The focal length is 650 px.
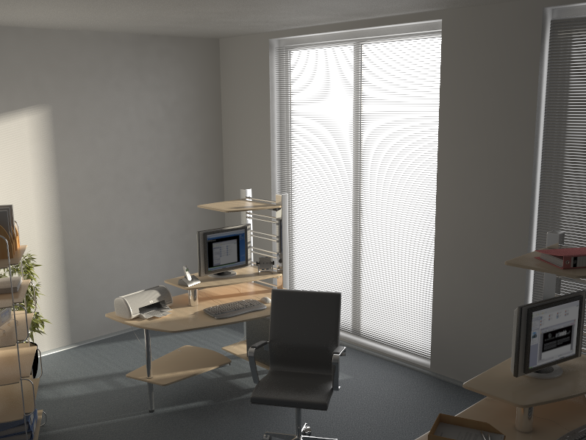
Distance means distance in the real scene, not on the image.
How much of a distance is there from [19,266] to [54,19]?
7.26ft

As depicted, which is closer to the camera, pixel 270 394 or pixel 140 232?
pixel 270 394

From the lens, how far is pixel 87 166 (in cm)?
619

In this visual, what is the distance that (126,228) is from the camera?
656 cm

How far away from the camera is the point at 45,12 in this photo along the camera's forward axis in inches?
186

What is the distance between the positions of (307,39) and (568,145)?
109 inches

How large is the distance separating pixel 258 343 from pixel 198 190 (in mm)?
3184

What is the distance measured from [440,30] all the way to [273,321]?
2696 mm

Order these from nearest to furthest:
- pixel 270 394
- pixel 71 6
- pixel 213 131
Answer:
pixel 270 394 → pixel 71 6 → pixel 213 131

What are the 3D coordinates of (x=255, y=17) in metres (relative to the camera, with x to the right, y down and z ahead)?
(-0.30, -1.63, 5.26)

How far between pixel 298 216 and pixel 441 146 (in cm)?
188

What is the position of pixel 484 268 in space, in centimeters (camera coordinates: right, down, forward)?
(149, 38, 513)

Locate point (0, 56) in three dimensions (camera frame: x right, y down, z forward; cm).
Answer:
(-250, -140, 551)

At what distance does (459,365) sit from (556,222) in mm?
1451

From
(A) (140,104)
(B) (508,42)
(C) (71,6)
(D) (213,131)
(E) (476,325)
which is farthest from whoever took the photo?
(D) (213,131)

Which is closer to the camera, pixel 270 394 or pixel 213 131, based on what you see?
pixel 270 394

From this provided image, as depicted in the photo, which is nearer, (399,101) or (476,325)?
(476,325)

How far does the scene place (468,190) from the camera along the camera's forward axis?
5136mm

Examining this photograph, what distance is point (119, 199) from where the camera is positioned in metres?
6.46

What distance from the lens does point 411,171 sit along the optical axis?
557 centimetres

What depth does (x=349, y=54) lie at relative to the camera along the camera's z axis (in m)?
5.88

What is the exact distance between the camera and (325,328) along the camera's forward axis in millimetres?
4411

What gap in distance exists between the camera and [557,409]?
11.3 feet
